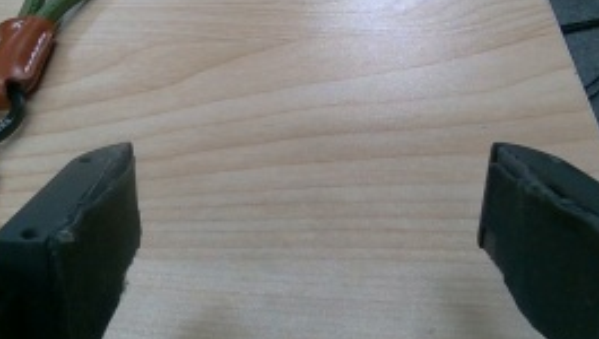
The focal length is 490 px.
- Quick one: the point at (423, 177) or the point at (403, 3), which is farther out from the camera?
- The point at (403, 3)
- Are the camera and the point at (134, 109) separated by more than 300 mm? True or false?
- False
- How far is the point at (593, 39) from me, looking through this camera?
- Approximately 1084 mm
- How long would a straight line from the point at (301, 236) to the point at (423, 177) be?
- Approximately 37 mm
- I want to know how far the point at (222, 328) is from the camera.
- Approximately 116 mm
